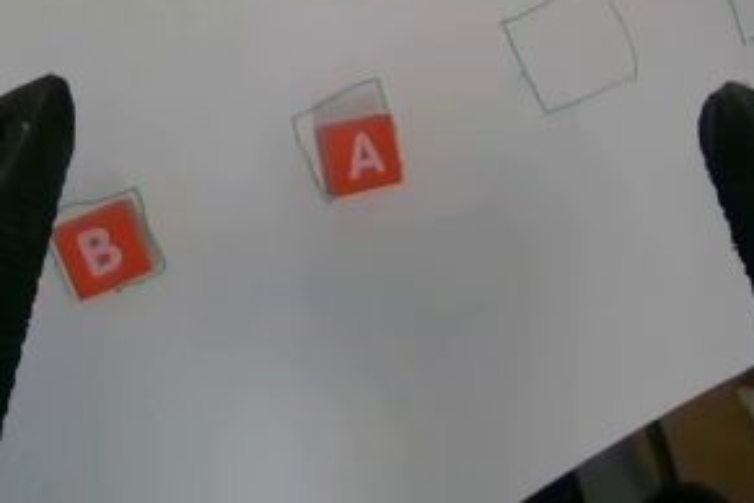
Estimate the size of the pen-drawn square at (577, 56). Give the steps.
Real span ≈ 4.9 cm
Endpoints: (551, 2), (596, 95)
Apparent span = sqrt((596 - 551)^2 + (95 - 2)^2) = 103 px
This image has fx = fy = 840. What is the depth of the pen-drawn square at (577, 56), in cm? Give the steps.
Depth = focal length * real span / apparent span = 840 * 4.9 / 103 = 40.0 cm
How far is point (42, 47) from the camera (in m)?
0.325
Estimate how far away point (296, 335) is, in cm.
35.3
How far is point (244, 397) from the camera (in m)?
0.347
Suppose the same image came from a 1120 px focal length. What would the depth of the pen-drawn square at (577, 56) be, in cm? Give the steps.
Depth = focal length * real span / apparent span = 1120 * 4.9 / 103 = 53.3 cm
